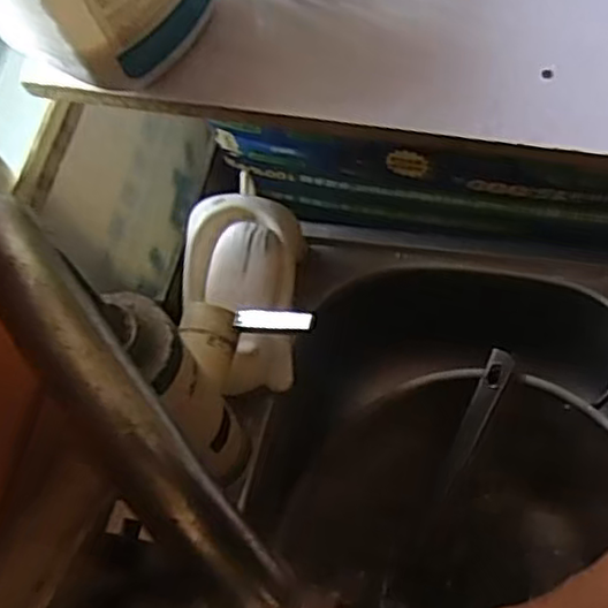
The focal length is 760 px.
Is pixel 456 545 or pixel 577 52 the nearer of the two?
pixel 577 52

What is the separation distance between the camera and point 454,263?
2.167 feet

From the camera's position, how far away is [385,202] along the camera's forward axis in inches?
26.30

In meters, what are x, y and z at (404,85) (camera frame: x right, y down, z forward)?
(0.070, -0.148, 0.514)

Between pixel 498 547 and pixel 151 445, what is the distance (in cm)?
54.4

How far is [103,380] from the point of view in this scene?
198 mm

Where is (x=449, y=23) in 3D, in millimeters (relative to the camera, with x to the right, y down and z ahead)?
(106, -201, 539)

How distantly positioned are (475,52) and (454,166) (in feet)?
0.302

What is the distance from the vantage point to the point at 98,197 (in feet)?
2.268

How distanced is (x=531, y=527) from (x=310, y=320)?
0.317m

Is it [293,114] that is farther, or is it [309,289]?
[309,289]

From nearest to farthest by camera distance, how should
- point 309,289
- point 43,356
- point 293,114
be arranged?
point 43,356, point 293,114, point 309,289

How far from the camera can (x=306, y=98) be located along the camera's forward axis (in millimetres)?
522

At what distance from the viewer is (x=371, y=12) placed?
1.801ft

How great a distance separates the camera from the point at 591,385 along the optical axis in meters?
0.597

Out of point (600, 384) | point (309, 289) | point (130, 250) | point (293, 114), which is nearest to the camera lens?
point (293, 114)

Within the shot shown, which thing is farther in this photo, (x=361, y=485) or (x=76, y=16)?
(x=361, y=485)

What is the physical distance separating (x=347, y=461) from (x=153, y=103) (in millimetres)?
346

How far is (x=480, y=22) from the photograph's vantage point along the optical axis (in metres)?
0.538

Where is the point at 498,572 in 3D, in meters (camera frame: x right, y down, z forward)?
(0.175, 0.242, 0.656)

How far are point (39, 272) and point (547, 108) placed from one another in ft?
1.231

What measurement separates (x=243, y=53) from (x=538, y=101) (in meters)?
0.206

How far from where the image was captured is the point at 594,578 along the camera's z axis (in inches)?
13.92
